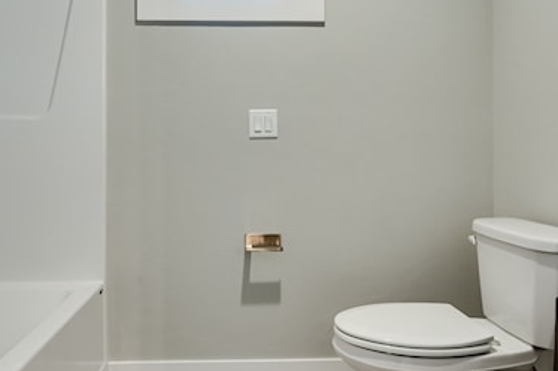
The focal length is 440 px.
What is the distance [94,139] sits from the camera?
5.73 feet

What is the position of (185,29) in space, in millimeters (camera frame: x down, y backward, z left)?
(-650, -1772, 389)

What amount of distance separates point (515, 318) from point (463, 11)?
123 centimetres

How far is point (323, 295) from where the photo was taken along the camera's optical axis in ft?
6.23

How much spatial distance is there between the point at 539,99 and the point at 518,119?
13 centimetres

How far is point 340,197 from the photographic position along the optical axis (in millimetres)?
1887

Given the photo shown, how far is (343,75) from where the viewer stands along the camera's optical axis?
186cm

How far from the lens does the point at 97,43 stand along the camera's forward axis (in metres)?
1.73

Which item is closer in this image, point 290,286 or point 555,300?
point 555,300

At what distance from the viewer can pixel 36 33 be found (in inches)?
67.0

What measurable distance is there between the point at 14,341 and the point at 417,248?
1.60 metres

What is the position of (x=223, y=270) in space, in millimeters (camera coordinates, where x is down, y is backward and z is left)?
(348, -1848, 238)

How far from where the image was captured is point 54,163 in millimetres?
1732

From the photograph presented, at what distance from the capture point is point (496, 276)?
1515 millimetres

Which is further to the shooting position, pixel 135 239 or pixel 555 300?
pixel 135 239

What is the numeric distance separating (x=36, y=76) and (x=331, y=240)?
1.39 meters

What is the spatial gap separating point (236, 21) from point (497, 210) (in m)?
1.33

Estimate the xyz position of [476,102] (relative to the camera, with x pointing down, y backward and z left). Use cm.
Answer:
(-36, -192, -82)

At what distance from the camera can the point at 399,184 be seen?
1.91 meters

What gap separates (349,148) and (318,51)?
43 cm
